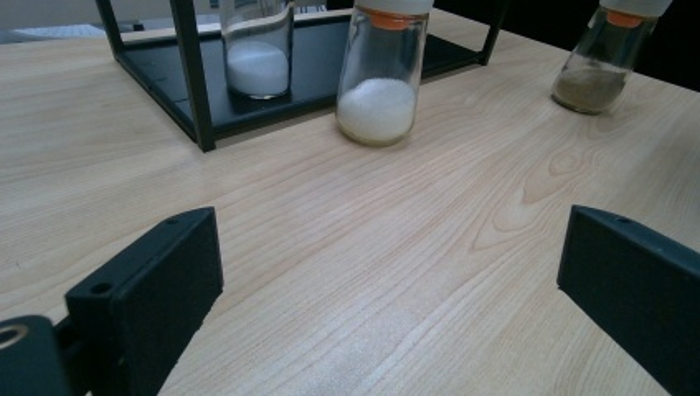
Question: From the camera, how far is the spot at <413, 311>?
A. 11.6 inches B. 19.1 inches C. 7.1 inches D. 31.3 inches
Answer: C. 7.1 inches

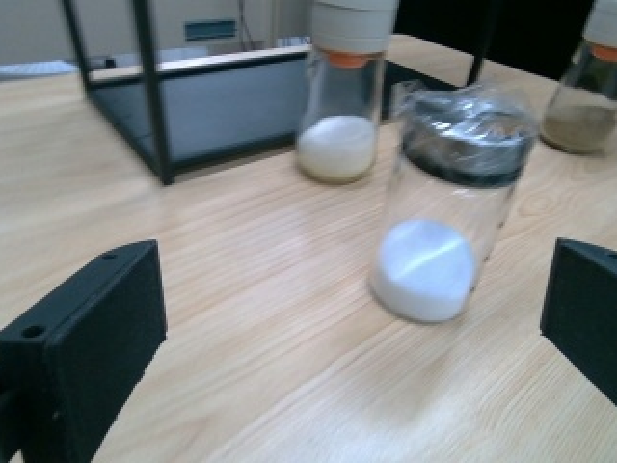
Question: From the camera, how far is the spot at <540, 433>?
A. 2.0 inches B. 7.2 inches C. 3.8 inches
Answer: B. 7.2 inches

